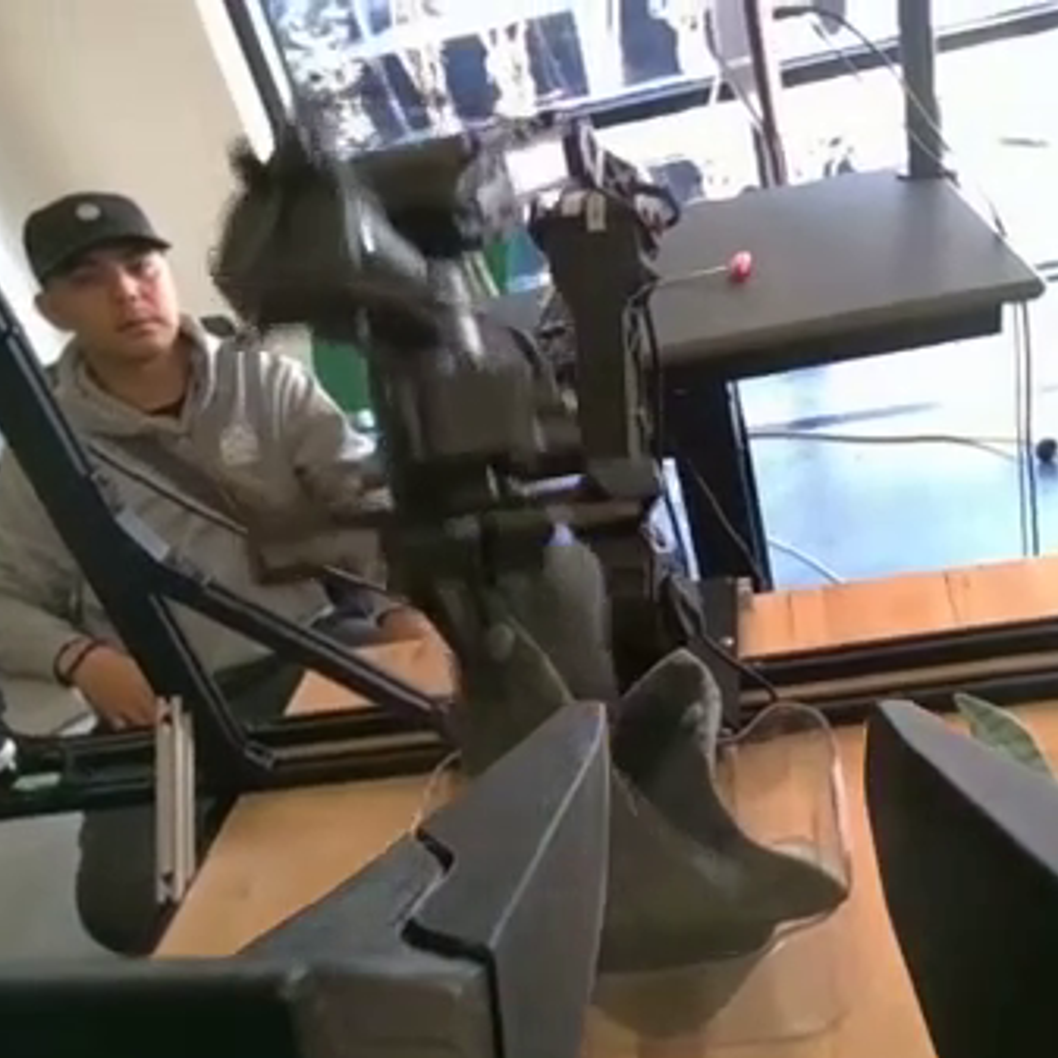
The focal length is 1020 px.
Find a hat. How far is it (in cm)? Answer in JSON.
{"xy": [89, 221], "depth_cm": 145.6}
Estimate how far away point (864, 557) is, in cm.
255.2
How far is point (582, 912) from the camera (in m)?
0.09
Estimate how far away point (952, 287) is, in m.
1.11
